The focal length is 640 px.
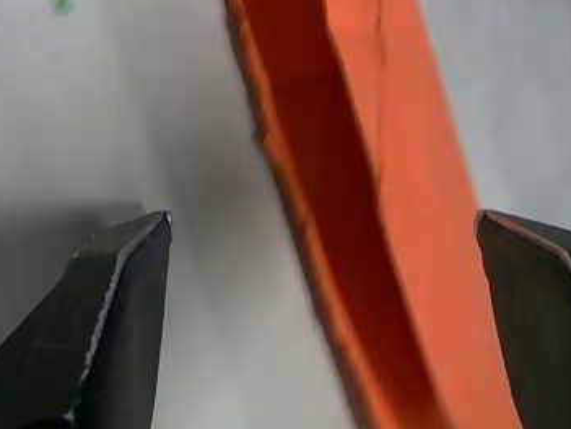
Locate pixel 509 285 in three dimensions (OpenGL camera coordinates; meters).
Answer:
(0.032, -0.010, -0.092)

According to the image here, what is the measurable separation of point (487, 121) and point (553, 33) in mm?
72

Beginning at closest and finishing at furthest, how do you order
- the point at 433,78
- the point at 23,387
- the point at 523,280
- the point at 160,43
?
the point at 23,387 < the point at 523,280 < the point at 160,43 < the point at 433,78

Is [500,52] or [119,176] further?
[500,52]

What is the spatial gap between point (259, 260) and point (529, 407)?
0.190 feet

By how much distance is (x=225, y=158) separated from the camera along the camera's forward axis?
12.3cm

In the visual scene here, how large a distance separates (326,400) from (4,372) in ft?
0.273

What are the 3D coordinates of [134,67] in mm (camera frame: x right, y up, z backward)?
(-26, 26, -111)

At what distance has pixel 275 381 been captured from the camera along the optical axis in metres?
0.126

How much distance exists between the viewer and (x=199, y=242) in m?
0.117

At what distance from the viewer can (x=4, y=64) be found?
0.095m

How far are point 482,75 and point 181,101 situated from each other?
12.3 cm

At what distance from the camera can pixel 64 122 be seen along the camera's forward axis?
3.97 inches

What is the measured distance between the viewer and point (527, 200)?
22.0 cm

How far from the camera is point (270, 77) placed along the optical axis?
130 mm

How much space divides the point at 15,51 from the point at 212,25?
40 millimetres

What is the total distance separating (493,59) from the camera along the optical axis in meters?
0.212

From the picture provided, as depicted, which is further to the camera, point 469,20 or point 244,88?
point 469,20

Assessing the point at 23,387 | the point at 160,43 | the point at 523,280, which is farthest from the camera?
the point at 160,43

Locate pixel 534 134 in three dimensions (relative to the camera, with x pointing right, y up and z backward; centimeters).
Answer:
(8.9, 2.9, -22.8)

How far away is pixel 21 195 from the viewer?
0.313ft

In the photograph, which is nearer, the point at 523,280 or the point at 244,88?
the point at 523,280
